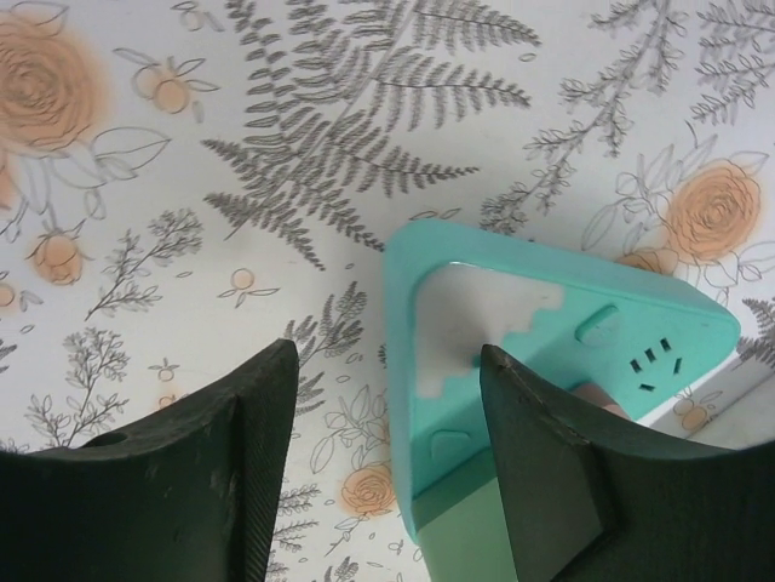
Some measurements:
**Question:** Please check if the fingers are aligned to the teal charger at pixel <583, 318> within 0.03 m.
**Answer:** No

